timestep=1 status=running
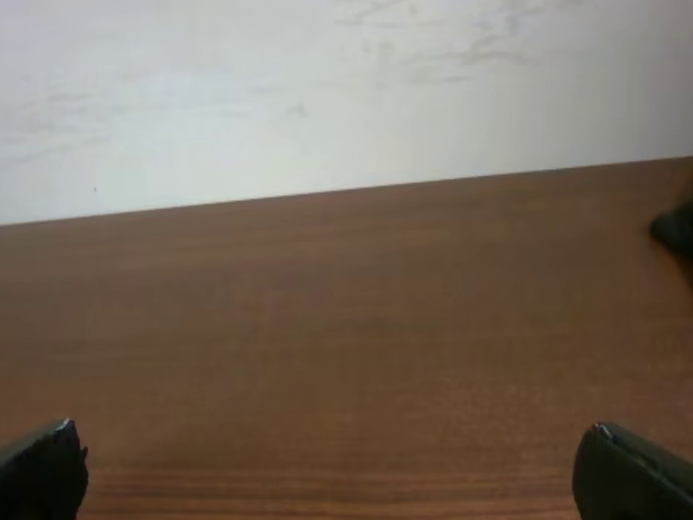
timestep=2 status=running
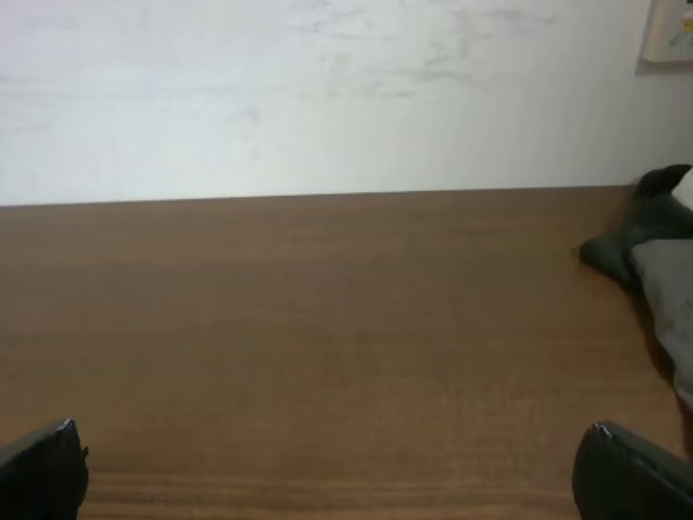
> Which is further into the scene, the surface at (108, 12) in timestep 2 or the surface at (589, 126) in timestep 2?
The surface at (589, 126) in timestep 2
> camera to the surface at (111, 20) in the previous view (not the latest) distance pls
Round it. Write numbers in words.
Fifty-four centimetres
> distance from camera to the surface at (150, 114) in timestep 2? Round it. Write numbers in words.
Fifty-eight centimetres
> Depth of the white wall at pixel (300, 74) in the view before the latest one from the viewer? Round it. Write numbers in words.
Fifty-six centimetres
